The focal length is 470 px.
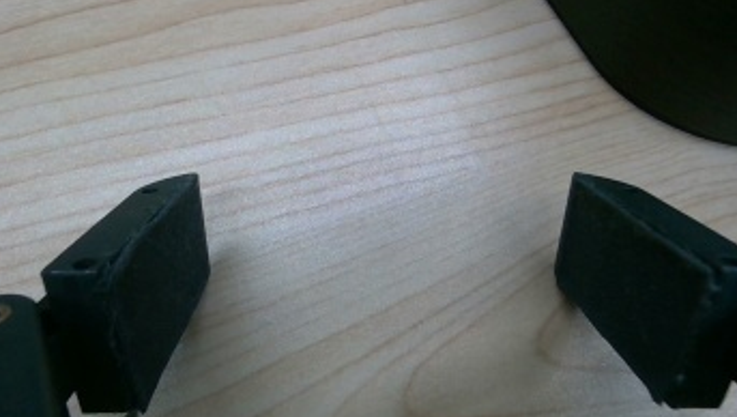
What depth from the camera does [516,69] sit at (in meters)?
0.128

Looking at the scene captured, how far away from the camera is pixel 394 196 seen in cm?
11.0

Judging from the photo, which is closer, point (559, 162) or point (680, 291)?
point (680, 291)

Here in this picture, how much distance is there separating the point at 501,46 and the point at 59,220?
4.76 inches

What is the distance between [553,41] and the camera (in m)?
0.133

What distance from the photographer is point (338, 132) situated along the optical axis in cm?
11.7

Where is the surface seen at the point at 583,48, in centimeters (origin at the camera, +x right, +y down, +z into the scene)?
(5.9, -4.4, 13.0)

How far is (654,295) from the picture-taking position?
0.069m

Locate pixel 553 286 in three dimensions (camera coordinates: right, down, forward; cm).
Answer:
(4.0, 1.7, 10.2)

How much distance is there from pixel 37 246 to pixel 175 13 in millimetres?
74

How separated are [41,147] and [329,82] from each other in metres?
0.073

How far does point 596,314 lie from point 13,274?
0.386ft

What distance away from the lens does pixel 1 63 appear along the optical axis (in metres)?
0.122

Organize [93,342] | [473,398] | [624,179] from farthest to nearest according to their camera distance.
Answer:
[624,179] → [473,398] → [93,342]

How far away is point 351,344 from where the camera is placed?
95mm

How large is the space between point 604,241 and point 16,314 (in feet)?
0.294

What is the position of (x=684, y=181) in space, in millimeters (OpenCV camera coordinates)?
(76, -6, 115)

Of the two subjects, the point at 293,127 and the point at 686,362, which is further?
the point at 293,127

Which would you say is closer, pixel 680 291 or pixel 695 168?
pixel 680 291

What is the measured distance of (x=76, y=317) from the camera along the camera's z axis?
61mm

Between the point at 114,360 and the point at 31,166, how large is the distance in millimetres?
72

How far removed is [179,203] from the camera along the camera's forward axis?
0.265ft

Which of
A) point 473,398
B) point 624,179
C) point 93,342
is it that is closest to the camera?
point 93,342
